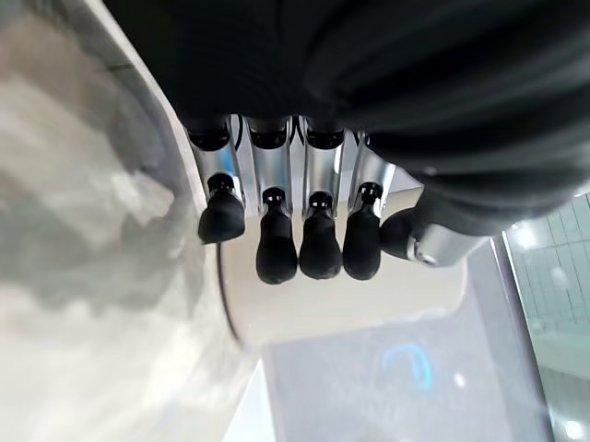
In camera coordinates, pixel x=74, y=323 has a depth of 2.6 in.
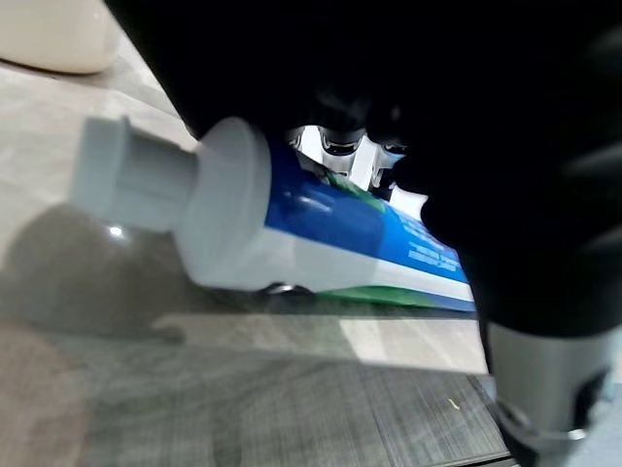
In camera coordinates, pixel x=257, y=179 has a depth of 3.0 in.
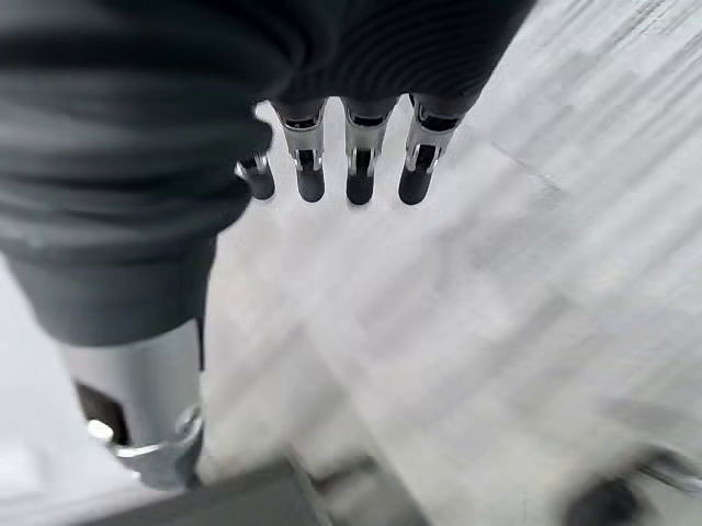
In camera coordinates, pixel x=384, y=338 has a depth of 28.6 in.
